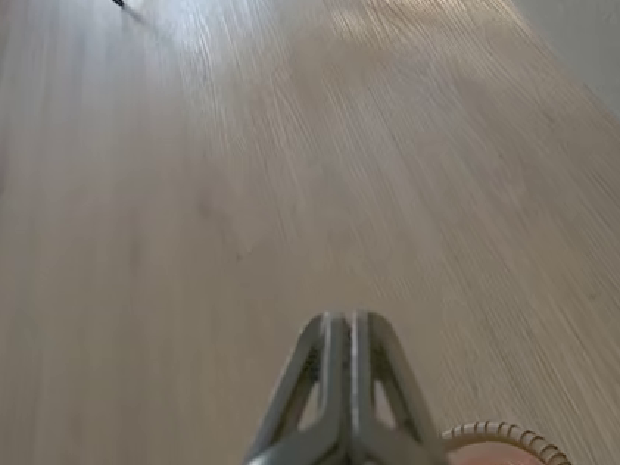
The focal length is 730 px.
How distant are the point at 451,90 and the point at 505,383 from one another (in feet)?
1.178

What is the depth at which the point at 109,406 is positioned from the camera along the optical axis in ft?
3.398

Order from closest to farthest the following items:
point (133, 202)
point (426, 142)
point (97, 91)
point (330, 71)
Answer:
point (426, 142)
point (330, 71)
point (133, 202)
point (97, 91)

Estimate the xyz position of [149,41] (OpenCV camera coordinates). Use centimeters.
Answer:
(-35.2, -42.1, 159.9)

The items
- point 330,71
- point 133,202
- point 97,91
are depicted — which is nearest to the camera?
point 330,71

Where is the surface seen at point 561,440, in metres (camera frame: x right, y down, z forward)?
(0.186, 0.154, 0.529)

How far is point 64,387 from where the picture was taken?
1164 mm

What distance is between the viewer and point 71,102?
182.6cm

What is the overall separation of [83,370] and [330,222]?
20.72 inches

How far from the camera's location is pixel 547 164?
66.0 cm

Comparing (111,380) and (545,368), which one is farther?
(111,380)

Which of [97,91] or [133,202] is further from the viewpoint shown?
[97,91]

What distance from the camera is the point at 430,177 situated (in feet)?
2.512

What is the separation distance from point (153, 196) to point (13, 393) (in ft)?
1.396

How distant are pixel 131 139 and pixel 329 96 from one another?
0.581 meters

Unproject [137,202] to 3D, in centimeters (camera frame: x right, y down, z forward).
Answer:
(-29.9, -5.3, 127.7)

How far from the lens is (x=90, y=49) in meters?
1.896

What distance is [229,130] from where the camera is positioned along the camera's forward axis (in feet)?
3.772

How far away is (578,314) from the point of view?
56.8 centimetres

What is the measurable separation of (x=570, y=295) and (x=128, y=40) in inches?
54.97

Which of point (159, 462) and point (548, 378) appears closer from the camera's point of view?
point (548, 378)

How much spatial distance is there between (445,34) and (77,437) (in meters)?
0.757

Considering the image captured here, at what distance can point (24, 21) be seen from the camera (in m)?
2.658
